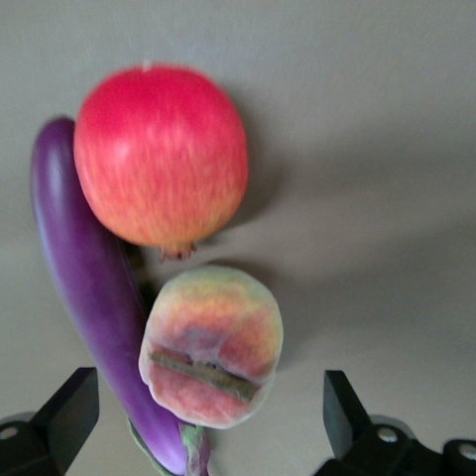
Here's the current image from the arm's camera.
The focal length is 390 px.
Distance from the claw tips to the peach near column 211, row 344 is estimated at 1.5cm.
